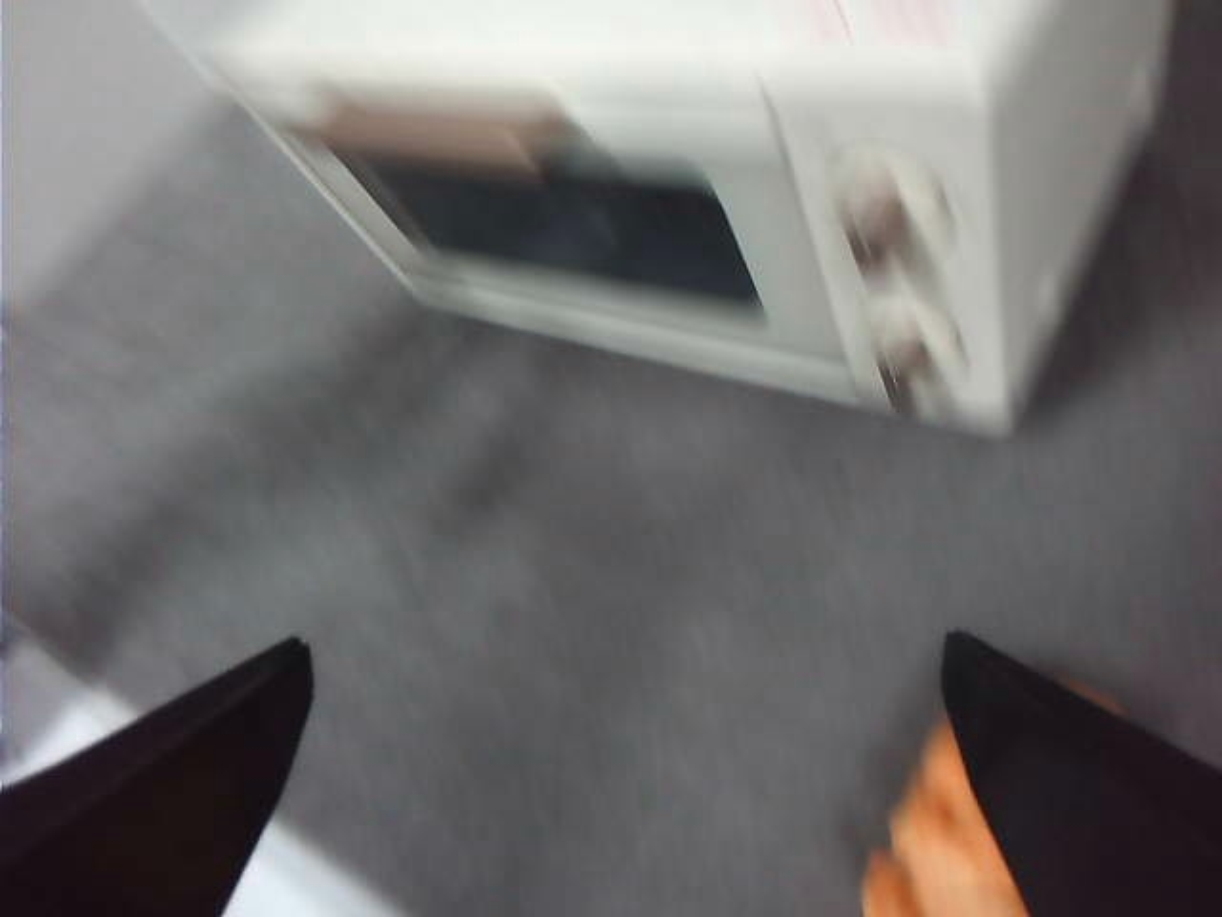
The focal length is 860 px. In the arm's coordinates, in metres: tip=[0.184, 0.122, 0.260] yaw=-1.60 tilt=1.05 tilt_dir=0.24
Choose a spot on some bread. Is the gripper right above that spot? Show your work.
Bread: pixel (930, 845)
Spot straight below the gripper: (897, 902)
Offset right in the picture ~ 0.015 m
Offset up in the picture ~ 0.015 m
Picture right, in the arm's axes = (cos(yaw), sin(yaw)) = (cos(-1.60), sin(-1.60)) = (-0.029, -1.000)
Picture up, in the arm's axes = (-sin(yaw), cos(yaw)) = (1.000, -0.029)
Move = offset right * picture right + offset up * picture up = 0.015 * (-0.029, -1.000) + 0.015 * (1.000, -0.029) = (0.015, -0.015) m
New position = tip + move = (0.184, 0.122) + (0.015, -0.015) = (0.199, 0.107) m
Length of the move = sqrt(0.015**2 + (-0.015)**2) = 0.021 m
Lined up (within 0.02 m)? 0.021 >= 0.02, so no
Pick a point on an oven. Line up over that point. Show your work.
Oven: pixel (652, 172)
Spot straight below the gripper: (897, 902)
Offset right in the picture ~ -0.025 m
Offset up in the picture ~ 0.219 m
Picture right, in the arm's axes = (cos(yaw), sin(yaw)) = (cos(-1.60), sin(-1.60)) = (-0.029, -1.000)
Picture up, in the arm's axes = (-sin(yaw), cos(yaw)) = (1.000, -0.029)
Move = offset right * picture right + offset up * picture up = -0.025 * (-0.029, -1.000) + 0.219 * (1.000, -0.029) = (0.220, 0.019) m
New position = tip + move = (0.184, 0.122) + (0.220, 0.019) = (0.404, 0.141) m
Length of the move = sqrt(0.220**2 + 0.019**2) = 0.221 m
Lined up already (within 0.02 m)? 0.221 >= 0.02, so no
